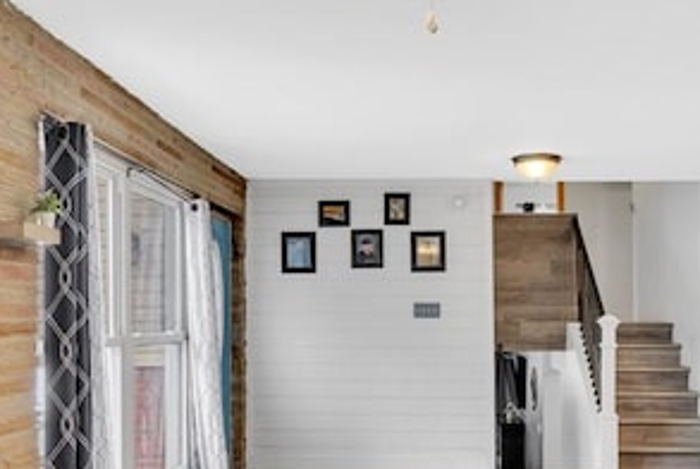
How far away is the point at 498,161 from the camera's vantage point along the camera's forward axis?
5696 millimetres

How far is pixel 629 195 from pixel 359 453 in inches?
203

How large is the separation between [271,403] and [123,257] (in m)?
2.57

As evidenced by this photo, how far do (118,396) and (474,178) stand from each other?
11.2ft

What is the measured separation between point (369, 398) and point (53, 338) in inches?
141

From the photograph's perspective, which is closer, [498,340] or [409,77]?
[409,77]

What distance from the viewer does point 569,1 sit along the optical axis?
9.33 feet

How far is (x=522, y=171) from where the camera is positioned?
550cm

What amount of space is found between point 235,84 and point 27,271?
137 cm

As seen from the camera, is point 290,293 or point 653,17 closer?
point 653,17

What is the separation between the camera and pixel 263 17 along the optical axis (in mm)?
3048

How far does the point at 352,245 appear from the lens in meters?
6.57

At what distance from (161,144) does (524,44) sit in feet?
7.52

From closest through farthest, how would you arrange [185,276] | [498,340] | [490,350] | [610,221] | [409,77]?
1. [409,77]
2. [185,276]
3. [490,350]
4. [498,340]
5. [610,221]

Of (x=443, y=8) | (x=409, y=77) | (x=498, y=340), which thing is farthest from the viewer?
(x=498, y=340)

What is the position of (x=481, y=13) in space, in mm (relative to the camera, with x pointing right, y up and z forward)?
(500, 820, 2968)

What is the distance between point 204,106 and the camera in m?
4.35

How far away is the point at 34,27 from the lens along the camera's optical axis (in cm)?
324

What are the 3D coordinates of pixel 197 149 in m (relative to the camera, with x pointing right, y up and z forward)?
(-1.00, 0.55, 5.33)

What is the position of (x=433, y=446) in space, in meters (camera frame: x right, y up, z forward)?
(0.70, -1.77, 6.29)

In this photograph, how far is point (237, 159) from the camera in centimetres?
577

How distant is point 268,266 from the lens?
6.61 metres
